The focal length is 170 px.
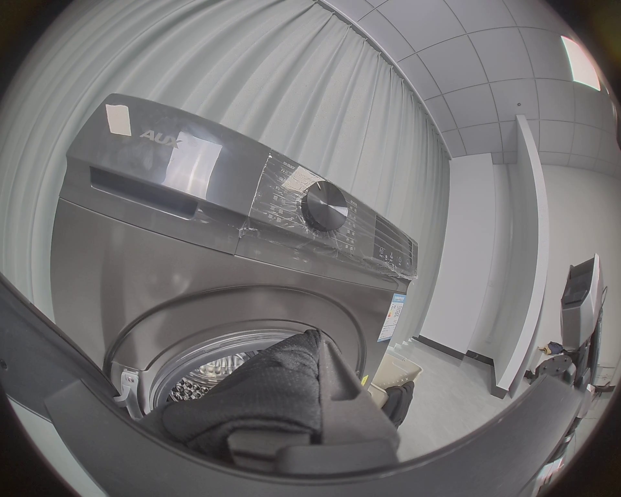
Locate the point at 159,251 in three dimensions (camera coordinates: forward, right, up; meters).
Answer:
(0.121, -0.137, -0.003)

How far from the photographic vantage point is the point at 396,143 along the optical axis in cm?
116.6

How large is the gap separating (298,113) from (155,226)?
910 mm

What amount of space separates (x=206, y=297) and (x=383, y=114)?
5.281 feet

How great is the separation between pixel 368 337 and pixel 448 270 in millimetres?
2335

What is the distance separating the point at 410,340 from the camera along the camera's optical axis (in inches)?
72.38

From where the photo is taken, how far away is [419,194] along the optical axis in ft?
4.657

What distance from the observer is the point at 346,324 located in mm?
263

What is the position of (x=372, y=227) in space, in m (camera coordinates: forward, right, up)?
(0.259, 0.100, 0.034)

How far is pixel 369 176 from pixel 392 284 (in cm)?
92.5

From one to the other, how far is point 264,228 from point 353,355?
29.3 cm

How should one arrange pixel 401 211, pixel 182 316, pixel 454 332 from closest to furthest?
pixel 182 316
pixel 401 211
pixel 454 332

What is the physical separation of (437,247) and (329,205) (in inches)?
89.97

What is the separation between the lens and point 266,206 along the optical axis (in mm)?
162

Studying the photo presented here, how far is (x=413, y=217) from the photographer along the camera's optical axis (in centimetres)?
137.1

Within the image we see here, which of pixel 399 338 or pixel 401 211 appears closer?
pixel 401 211

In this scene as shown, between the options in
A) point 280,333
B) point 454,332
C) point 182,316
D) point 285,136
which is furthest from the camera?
point 454,332

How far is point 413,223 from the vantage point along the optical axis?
4.509 ft

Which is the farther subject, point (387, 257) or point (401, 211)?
point (401, 211)

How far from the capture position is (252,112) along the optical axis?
59.7cm

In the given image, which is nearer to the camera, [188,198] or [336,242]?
[188,198]

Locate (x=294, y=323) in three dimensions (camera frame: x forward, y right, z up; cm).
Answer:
(21.7, -2.2, -10.3)

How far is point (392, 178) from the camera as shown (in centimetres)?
114.6
